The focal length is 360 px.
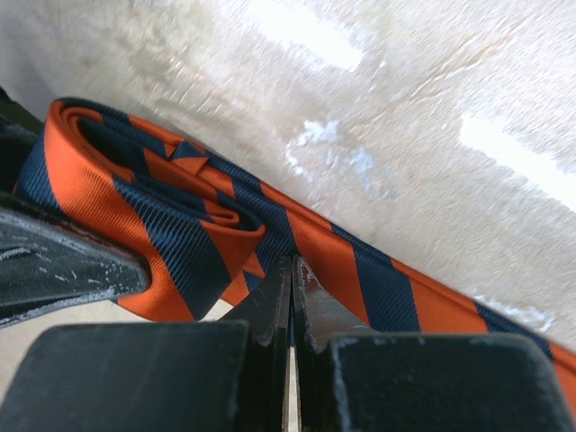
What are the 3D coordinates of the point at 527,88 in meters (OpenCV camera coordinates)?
(0.076, -0.043, 0.114)

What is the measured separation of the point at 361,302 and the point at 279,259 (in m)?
0.038

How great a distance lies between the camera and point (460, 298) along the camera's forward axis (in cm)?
13.7

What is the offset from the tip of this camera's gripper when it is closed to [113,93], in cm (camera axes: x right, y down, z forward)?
(-8.1, -7.7, 1.1)

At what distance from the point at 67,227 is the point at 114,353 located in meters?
0.096

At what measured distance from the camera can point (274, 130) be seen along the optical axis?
14.3cm

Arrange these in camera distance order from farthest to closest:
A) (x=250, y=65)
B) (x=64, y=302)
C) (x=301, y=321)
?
1. (x=250, y=65)
2. (x=64, y=302)
3. (x=301, y=321)

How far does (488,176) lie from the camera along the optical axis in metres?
0.124

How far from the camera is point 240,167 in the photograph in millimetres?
151

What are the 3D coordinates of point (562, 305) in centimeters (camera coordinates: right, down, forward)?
(9.8, 3.1, 12.8)

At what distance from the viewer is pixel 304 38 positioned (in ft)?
0.428

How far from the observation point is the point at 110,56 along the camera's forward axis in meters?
0.156

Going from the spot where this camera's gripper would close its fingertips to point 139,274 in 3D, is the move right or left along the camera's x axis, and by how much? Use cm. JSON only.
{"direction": "left", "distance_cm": 5.1}

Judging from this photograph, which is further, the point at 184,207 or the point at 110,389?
the point at 184,207

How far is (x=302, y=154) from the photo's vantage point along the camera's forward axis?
14.2 centimetres

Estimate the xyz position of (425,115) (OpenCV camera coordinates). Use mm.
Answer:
(46, -38, 125)

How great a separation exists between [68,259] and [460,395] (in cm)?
12.0

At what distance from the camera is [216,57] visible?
142 millimetres

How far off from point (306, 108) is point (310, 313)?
8.3 centimetres

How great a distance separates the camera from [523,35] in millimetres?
111

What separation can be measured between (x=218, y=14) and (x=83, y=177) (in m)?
0.082

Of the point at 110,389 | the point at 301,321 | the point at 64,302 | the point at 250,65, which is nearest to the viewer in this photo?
the point at 110,389

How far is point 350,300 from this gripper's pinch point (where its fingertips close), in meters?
0.028

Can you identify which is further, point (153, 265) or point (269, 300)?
point (153, 265)

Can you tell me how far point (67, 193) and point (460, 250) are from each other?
0.137 meters

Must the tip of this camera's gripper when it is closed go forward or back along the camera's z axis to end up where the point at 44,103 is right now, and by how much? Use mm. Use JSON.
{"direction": "forward", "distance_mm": 24}
